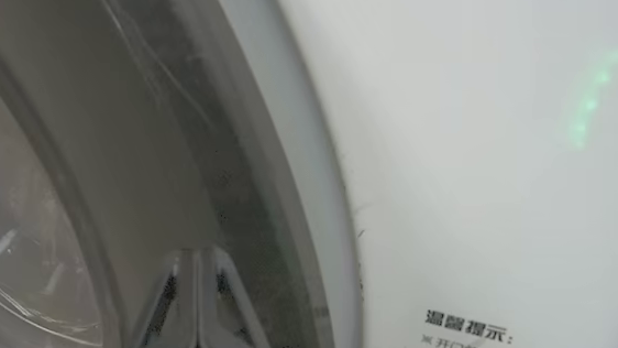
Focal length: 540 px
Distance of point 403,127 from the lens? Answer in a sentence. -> The camera is 161 millimetres from point 403,127.
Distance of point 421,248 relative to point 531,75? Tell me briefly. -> About 57 millimetres.
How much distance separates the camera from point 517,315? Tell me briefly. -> Depth: 173 millimetres.
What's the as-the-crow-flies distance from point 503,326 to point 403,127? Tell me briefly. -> Somewhere around 69 millimetres.
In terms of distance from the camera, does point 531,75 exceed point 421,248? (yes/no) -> No.
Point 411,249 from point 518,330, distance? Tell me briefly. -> Close to 39 millimetres.
